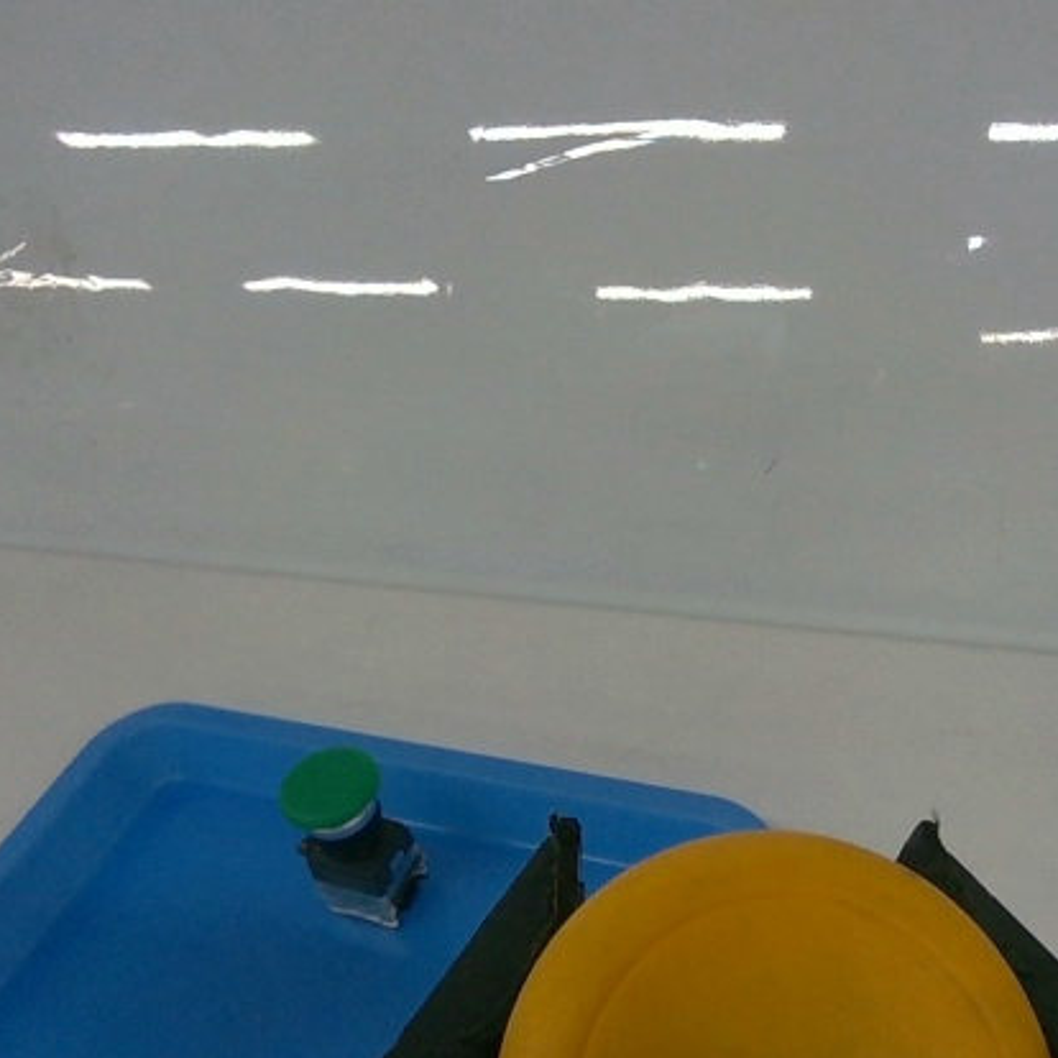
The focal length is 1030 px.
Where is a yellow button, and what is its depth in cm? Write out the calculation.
Position in the image: (783, 1049)
Opposite edges: (509, 1028), (1038, 1028)
Size in pixels = 1038 - 509 = 529 px
True size ≈ 3.7 cm
Distance from the camera = focal length × true size / size in pixels = 1030 × 3.7 / 529 = 7.2 cm
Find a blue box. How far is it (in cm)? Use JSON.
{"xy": [70, 1023], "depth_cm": 40.6}
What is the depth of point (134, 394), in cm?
60.6
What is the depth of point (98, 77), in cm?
53.5
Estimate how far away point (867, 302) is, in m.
0.484
